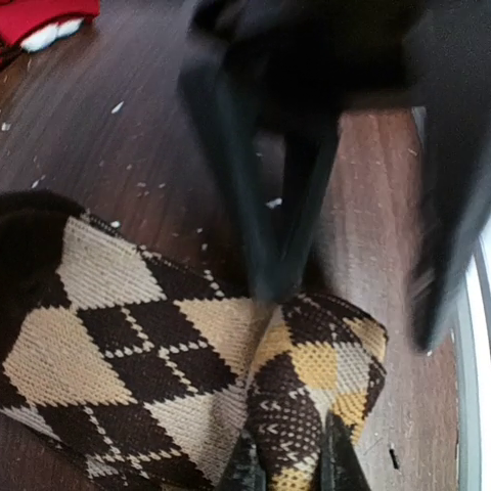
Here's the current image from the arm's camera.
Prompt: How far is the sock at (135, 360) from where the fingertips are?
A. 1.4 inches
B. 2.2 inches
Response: B.

